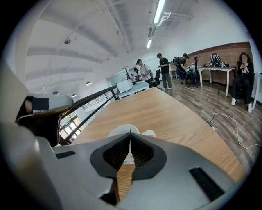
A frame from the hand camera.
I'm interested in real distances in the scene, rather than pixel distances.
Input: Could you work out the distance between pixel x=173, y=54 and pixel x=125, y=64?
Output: About 386 centimeters.
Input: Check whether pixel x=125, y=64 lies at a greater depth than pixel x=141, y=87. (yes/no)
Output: Yes.
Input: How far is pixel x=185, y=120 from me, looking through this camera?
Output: About 22 centimeters.
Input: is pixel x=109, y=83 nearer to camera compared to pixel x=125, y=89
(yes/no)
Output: No.
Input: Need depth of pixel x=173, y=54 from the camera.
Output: About 303 centimeters.
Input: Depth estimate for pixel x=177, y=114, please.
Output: About 27 centimeters.
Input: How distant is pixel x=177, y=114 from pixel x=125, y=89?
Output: About 135 centimeters.
